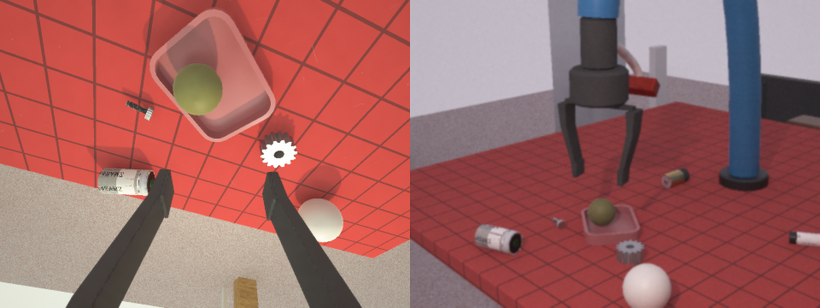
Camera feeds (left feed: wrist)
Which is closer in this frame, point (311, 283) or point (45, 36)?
point (311, 283)

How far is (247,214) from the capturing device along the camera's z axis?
1.087 ft

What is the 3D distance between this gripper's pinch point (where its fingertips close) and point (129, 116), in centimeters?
14.0

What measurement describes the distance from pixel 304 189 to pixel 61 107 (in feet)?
1.028

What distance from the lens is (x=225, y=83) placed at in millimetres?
197

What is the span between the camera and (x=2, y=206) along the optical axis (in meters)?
2.060

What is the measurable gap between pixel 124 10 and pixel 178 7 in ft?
0.144

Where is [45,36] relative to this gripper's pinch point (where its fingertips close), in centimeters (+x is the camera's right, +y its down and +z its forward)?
(-14.8, -12.2, 4.1)

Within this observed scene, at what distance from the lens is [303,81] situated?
191 millimetres

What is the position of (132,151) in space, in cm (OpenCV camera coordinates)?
(-9.0, -0.3, 26.8)

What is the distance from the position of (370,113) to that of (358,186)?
0.375ft

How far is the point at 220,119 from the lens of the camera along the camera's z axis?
0.730ft

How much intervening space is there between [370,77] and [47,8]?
0.283 metres

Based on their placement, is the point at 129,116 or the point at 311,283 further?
the point at 129,116

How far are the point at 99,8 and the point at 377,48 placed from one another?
232mm

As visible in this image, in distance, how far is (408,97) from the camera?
0.622 ft

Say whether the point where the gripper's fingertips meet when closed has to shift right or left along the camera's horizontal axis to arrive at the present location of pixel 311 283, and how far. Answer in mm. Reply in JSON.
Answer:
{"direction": "right", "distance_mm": 40}

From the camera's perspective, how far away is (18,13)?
0.597 feet

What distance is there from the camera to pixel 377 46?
0.547 ft

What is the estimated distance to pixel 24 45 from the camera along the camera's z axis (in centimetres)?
19.8

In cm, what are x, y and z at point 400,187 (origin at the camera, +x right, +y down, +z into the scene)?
(26.3, 4.5, 26.5)

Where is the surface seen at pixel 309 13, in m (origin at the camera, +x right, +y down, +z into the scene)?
(0.082, -0.110, 0.158)

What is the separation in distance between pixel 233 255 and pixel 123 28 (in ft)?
8.370
